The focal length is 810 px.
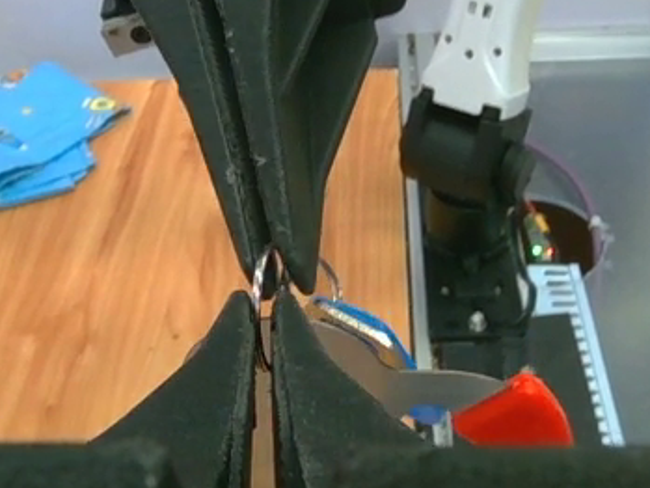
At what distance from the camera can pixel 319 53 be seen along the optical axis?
186mm

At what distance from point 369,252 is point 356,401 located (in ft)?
1.881

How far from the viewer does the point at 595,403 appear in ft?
1.822

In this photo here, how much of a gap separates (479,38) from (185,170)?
334 millimetres

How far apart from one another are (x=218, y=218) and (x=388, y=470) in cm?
67.2

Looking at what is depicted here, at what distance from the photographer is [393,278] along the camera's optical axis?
0.645 m

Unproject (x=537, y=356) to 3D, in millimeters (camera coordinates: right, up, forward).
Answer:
(149, -79, 585)

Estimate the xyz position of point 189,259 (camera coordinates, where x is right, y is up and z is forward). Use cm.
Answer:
(-11.4, -1.3, 66.8)

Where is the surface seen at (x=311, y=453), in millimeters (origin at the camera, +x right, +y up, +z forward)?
(-1, -19, 76)

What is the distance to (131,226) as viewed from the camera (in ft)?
2.298

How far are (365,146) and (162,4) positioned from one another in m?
0.618

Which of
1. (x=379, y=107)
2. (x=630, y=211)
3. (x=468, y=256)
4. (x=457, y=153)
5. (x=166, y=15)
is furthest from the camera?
(x=379, y=107)

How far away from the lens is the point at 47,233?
0.698 meters

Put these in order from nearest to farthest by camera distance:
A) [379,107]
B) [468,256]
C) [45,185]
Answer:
[468,256] < [45,185] < [379,107]

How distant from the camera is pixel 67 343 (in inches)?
24.16

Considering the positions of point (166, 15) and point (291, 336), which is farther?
point (166, 15)

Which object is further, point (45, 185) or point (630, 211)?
point (45, 185)

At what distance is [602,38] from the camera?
0.847m

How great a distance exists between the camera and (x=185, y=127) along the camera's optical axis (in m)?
0.793

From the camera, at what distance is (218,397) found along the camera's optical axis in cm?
9.3

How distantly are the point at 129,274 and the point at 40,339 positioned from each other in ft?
0.291

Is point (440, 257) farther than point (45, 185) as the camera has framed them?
No

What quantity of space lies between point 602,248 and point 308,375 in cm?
59.2
